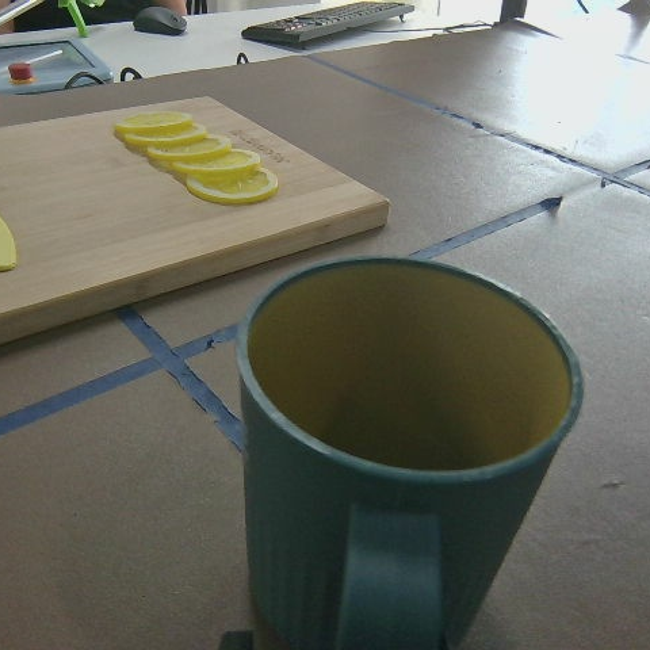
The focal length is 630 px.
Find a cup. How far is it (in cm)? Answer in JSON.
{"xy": [412, 396], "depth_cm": 20.2}
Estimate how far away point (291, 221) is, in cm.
37.2
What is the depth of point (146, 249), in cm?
33.7
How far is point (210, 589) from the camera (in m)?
0.201
